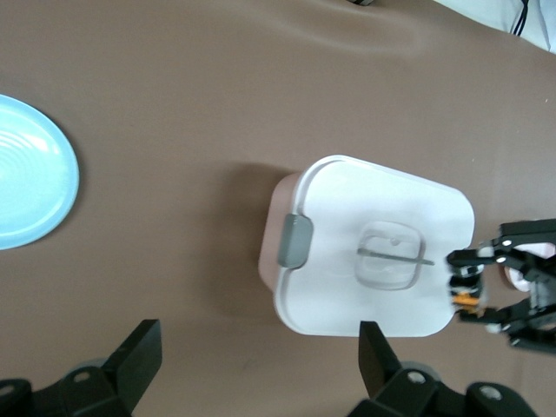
The gap from the gripper tips to the blue plate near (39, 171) is around 15.9 in.
